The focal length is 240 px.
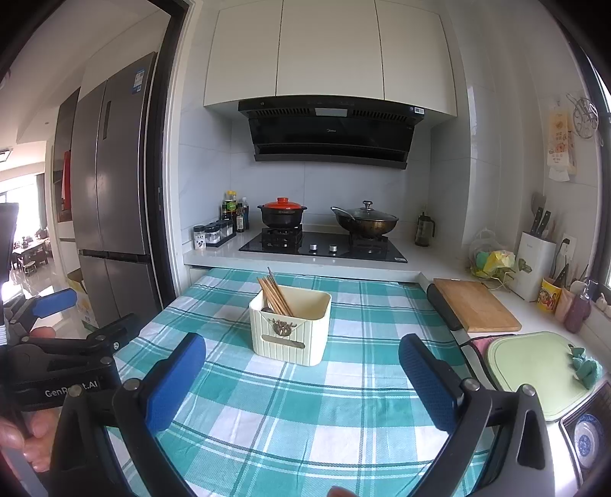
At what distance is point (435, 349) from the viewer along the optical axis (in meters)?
0.512

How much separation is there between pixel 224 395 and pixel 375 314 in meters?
0.492

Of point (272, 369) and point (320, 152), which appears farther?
point (320, 152)

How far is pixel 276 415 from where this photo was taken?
356mm

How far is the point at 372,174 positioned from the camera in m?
1.308

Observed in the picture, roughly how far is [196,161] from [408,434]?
50.08 inches

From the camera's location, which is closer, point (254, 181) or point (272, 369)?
point (272, 369)

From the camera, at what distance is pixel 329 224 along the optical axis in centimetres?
144.3

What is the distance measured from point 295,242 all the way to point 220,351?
73.0 cm

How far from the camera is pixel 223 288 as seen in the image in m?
0.823

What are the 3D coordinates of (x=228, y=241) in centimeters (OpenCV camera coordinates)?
(-38.3, -11.8, 119.0)

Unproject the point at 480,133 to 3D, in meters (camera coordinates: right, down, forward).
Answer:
(0.808, -0.586, 0.695)

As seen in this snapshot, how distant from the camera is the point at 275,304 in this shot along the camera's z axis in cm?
54.2

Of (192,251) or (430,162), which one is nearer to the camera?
(192,251)

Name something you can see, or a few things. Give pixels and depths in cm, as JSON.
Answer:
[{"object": "cream holder", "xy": [290, 330], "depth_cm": 45.6}]

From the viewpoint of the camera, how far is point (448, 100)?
0.760m

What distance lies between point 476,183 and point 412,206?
549 millimetres

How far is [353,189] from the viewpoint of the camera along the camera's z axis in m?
1.356
